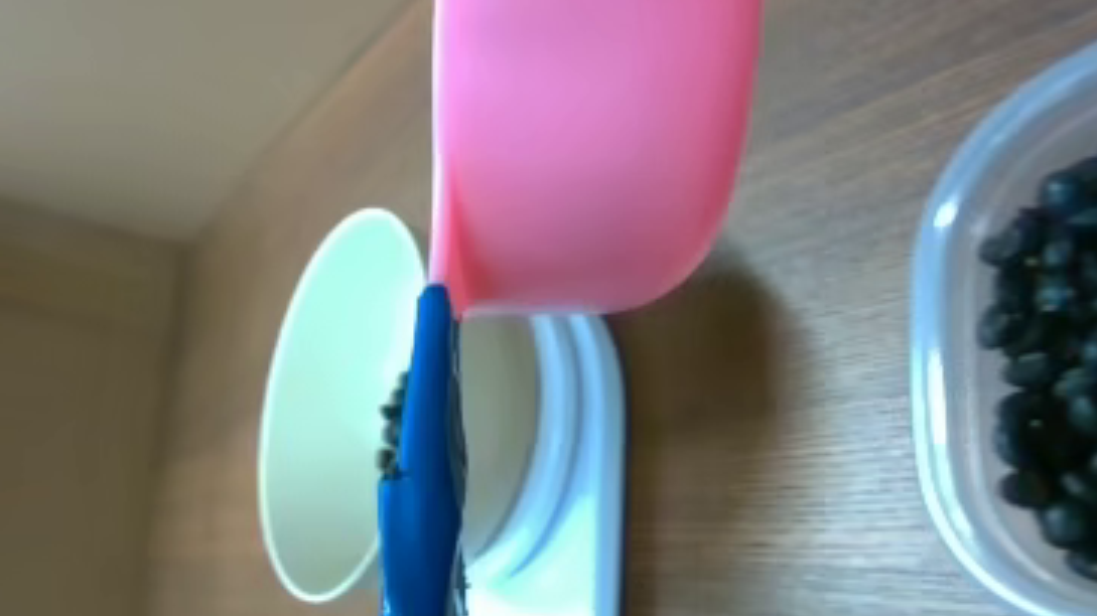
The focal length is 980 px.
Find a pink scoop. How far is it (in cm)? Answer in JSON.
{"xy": [596, 49], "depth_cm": 11.4}
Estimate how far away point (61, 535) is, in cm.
108.0
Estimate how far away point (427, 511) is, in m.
0.085
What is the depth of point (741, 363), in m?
0.353
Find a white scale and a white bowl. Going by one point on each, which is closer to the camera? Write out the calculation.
White scale: pixel (542, 575), depth ≈ 40.0 cm
White bowl: pixel (339, 360), depth ≈ 49.2 cm
Compare the depths: 40.0 < 49.2
Closer: white scale
